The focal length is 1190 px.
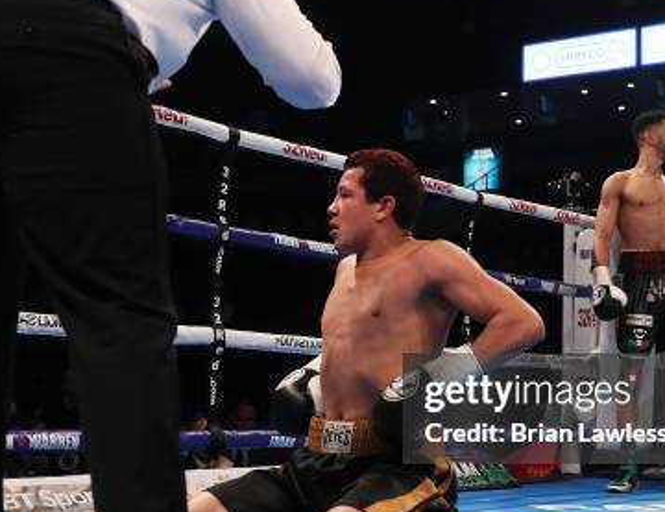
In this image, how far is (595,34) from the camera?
609 inches

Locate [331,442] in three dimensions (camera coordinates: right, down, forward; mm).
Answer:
(-2, 397, 2532)

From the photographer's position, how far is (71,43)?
4.69 feet

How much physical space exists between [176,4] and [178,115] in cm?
192

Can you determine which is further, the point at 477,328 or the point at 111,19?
the point at 477,328

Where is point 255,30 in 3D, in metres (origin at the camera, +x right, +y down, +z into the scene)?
(-0.10, -0.30, 1.59)

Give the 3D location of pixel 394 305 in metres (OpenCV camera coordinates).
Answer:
(0.13, 0.11, 2.58)

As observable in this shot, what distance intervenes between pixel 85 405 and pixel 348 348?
3.95ft

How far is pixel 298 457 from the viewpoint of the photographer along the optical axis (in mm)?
2606

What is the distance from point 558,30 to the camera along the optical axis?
53.2 ft

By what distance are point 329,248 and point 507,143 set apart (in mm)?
13832

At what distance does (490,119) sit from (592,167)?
1679 mm

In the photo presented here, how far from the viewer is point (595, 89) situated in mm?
16474

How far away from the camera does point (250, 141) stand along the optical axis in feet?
12.4

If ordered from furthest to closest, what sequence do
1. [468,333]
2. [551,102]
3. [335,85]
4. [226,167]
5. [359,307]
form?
[551,102]
[468,333]
[226,167]
[359,307]
[335,85]

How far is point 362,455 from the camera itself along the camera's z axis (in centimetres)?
249

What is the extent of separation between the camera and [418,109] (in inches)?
700

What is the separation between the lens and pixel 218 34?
1637cm

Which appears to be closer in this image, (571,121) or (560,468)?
(560,468)

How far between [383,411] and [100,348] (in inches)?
40.0

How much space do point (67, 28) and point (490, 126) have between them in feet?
53.4

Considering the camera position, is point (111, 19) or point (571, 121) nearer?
point (111, 19)

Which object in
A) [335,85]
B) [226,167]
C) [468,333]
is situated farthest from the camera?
[468,333]
